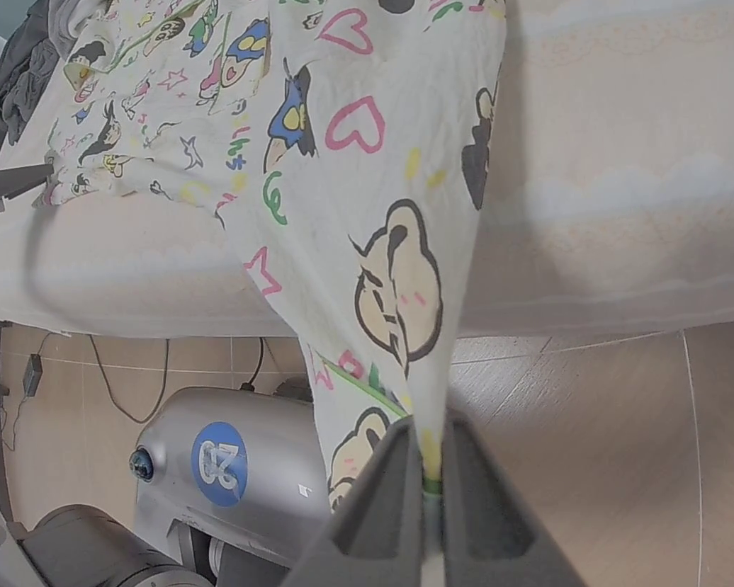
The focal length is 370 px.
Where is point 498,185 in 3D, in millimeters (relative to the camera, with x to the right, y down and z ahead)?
(48, -39, 125)

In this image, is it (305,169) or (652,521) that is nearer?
(305,169)

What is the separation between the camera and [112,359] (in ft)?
3.362

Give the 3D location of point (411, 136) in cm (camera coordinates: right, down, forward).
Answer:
(1.1, -4.0, 8.9)

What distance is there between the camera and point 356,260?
0.346ft

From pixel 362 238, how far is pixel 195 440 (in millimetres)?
438

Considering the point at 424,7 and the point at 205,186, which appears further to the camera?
the point at 205,186

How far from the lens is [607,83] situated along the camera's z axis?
0.100 m

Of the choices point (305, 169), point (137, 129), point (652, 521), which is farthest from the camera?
point (652, 521)

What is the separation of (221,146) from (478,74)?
0.444ft

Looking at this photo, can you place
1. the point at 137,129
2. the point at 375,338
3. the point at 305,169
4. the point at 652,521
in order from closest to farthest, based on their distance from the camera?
the point at 375,338
the point at 305,169
the point at 137,129
the point at 652,521

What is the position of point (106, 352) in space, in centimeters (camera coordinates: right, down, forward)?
(-81.0, 20.6, 104.5)

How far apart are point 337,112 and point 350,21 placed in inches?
1.82

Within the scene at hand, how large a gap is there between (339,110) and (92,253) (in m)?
0.278

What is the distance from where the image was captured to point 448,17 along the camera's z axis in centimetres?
10.2

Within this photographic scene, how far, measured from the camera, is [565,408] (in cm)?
46.5

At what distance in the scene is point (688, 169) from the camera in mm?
91

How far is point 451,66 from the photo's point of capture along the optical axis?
91 mm

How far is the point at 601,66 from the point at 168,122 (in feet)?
0.779

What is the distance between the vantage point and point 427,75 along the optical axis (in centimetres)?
9.2

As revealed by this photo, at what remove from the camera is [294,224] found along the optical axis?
12.7 cm

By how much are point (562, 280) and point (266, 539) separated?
40.0 cm
